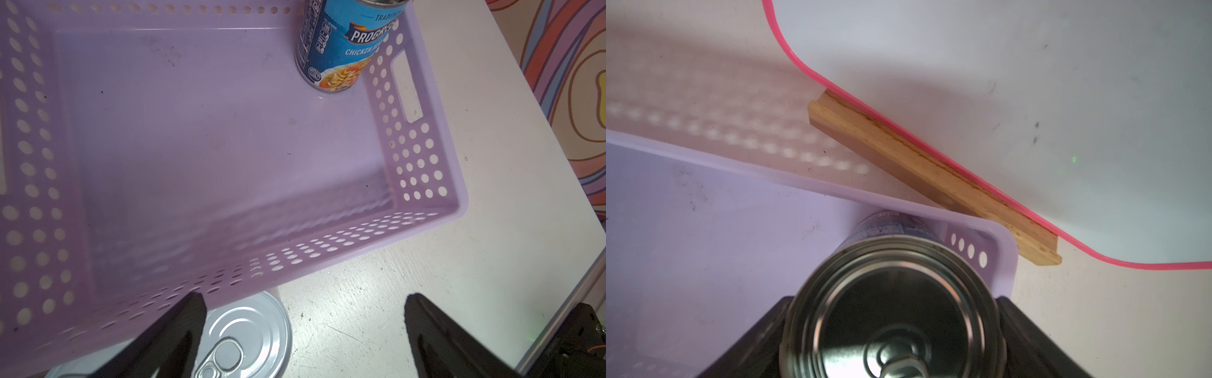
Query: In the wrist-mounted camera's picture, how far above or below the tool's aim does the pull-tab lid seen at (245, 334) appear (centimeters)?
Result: 6.6 centimeters down
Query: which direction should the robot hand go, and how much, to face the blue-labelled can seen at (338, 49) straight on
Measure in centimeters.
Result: 3.2 centimeters right and 10.5 centimeters up
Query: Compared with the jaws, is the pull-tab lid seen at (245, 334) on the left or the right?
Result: Left
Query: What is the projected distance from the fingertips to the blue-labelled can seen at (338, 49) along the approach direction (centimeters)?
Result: ~16.1 centimeters
